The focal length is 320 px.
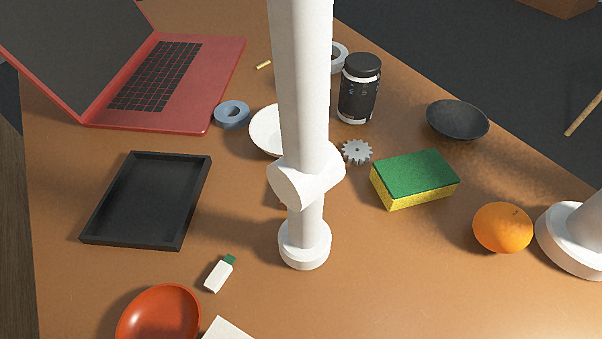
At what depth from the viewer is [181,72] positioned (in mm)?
698

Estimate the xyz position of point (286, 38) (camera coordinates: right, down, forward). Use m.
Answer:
(-0.009, -0.082, 0.197)

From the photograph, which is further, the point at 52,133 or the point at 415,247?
the point at 52,133

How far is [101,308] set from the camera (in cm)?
39.1

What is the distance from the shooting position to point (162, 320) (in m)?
0.378

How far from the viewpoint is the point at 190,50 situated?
29.94 inches

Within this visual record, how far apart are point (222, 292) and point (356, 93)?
0.378 meters

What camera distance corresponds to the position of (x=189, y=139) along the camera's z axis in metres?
0.582

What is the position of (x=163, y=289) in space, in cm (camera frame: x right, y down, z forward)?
(-17.0, 14.8, 39.0)

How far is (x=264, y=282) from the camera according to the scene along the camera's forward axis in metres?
0.411

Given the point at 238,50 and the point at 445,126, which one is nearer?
the point at 445,126

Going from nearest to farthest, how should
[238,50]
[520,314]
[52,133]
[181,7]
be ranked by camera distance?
[520,314]
[52,133]
[238,50]
[181,7]

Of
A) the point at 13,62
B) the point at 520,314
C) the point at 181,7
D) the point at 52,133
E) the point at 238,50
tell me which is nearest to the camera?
the point at 520,314

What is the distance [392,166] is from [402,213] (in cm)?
7.3

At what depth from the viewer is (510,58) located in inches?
84.74

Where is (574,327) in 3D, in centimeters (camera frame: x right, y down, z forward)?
(32.6, 18.9, 37.6)

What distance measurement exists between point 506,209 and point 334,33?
0.620 meters

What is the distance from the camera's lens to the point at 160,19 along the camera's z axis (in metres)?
0.894

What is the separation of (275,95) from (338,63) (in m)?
0.164

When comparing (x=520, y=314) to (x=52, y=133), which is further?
(x=52, y=133)

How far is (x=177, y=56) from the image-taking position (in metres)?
0.741

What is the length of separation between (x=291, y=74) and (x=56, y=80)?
0.558 metres

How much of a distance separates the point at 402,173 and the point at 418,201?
1.96 inches
